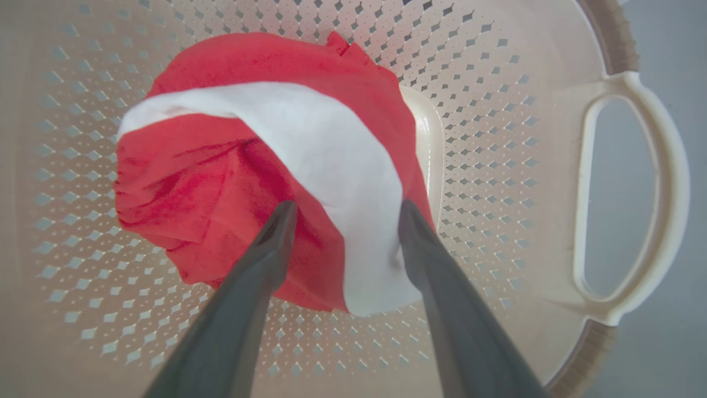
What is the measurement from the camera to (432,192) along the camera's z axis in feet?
0.89

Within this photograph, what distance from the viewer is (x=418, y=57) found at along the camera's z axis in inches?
7.90

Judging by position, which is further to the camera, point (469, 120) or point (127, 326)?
point (469, 120)

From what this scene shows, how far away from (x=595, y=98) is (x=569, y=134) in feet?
0.07

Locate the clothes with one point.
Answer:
[232,166]

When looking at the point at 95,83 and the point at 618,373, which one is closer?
the point at 95,83

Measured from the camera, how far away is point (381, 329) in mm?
204

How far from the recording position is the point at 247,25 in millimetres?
180

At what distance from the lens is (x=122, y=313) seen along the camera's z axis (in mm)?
165

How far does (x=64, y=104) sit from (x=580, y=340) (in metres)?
0.30

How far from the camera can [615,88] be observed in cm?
12.9

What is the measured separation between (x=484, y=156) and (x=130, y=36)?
258mm

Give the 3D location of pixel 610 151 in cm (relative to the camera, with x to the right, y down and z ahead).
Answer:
(30.3, -4.5, 30.9)

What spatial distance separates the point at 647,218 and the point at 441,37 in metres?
0.36

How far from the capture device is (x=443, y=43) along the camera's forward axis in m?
0.18

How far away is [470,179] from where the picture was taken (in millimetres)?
233

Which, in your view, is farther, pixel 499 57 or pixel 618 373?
pixel 618 373

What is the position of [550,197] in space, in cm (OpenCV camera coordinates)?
(12.0, 0.4, 16.3)
